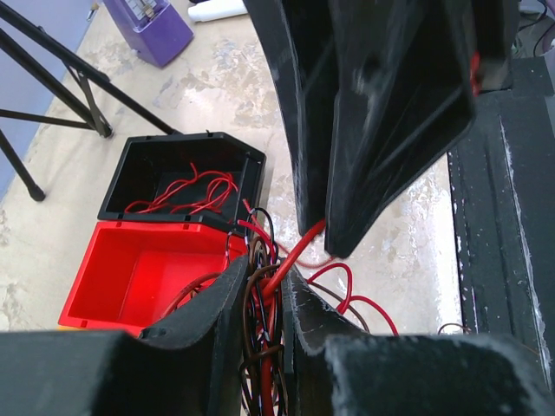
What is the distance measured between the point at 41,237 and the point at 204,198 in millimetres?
275

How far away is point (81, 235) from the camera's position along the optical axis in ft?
1.629

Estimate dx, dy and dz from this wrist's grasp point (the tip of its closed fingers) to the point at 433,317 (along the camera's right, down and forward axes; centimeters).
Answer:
(16.1, 8.4, 19.2)

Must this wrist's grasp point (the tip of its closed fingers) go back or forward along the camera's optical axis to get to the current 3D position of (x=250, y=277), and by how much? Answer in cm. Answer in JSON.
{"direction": "back", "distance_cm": 2.8}

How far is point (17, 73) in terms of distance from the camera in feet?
2.074

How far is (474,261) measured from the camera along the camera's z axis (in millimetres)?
351

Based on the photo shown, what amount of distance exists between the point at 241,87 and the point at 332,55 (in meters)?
0.454

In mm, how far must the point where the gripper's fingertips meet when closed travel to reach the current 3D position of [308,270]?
252

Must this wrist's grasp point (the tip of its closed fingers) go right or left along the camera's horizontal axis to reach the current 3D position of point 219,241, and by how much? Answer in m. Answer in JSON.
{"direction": "left", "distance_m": 0.062}

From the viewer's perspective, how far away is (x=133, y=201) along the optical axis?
445 mm

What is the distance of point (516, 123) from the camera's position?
1.307 feet

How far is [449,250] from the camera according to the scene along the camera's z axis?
36.4 cm

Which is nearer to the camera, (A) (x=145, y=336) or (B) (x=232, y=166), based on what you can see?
(A) (x=145, y=336)

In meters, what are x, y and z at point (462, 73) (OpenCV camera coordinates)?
(0.058, -0.044, 0.107)

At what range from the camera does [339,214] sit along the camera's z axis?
123mm

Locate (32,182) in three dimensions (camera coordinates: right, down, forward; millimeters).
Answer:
(-391, -44, 522)

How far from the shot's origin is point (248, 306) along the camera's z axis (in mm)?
110

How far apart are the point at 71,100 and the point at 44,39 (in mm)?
122

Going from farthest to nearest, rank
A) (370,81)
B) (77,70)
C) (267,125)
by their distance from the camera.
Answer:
(267,125), (77,70), (370,81)

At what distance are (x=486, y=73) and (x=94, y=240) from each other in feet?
1.321

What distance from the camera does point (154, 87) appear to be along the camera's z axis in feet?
1.966

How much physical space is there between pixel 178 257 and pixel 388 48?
1.312ft

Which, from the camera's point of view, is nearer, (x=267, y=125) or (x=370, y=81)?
(x=370, y=81)

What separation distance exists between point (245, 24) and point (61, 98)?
33.4 centimetres

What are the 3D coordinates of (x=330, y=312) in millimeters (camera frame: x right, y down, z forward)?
(12, 26, 88)

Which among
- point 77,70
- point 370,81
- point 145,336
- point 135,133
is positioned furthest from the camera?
point 135,133

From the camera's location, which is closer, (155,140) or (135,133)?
(155,140)
